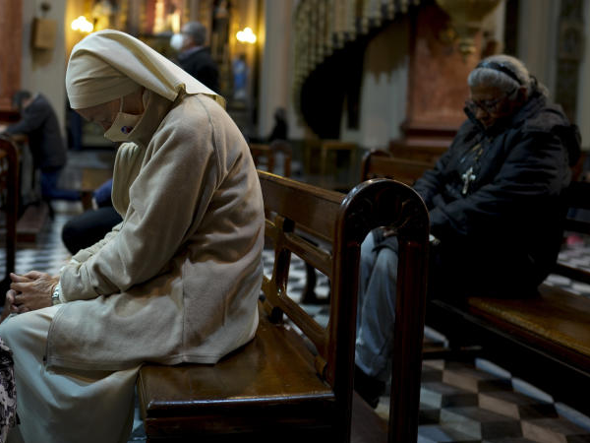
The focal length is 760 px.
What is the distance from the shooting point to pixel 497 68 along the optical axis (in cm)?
319

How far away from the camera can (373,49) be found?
10757 millimetres

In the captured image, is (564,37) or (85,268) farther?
(564,37)

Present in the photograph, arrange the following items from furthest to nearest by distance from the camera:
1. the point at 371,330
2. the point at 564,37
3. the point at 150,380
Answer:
1. the point at 564,37
2. the point at 371,330
3. the point at 150,380

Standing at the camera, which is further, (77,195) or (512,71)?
(77,195)

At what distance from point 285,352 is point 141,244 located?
523mm

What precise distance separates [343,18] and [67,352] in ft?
30.8

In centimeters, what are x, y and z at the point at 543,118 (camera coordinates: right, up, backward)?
(98, 41, -311)

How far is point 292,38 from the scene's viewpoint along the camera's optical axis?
1356 cm

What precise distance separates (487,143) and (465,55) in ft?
22.2

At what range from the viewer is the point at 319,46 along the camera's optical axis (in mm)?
11261

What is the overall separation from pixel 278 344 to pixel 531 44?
1261 centimetres

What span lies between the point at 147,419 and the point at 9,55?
24.1 feet

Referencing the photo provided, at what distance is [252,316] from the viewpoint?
2.04 metres

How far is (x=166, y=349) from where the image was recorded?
1.87 meters

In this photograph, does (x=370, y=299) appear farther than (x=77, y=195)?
No

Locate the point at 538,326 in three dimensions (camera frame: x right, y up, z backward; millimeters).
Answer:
(810, -349, -2632)

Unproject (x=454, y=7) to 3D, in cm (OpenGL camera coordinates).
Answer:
(188, 252, -910)

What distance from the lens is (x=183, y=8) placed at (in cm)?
1712

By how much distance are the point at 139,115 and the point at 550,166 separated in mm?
1745

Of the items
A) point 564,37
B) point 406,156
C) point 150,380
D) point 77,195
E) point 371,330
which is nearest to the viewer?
point 150,380

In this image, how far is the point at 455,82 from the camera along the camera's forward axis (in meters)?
10.0

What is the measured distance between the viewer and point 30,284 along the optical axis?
6.80ft
